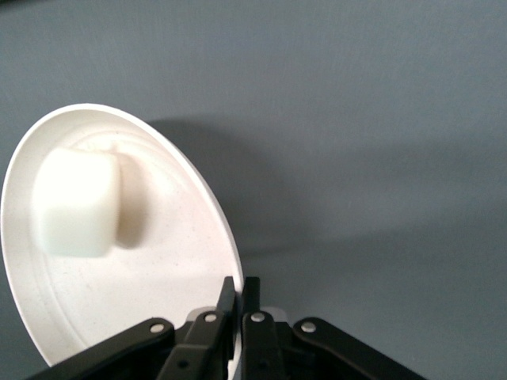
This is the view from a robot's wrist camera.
How wide is the bun, so I know how far to open the claw? Approximately 0.058 m.
Need depth of the bun from the camera. Approximately 0.194 m.
